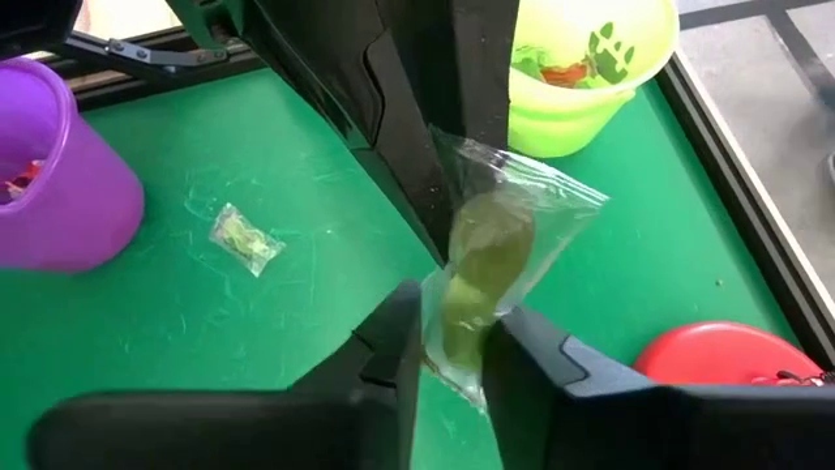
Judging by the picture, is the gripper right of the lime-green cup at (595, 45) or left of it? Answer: left
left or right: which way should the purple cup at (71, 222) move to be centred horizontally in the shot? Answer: right
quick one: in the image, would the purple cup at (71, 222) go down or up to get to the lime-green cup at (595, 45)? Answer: up
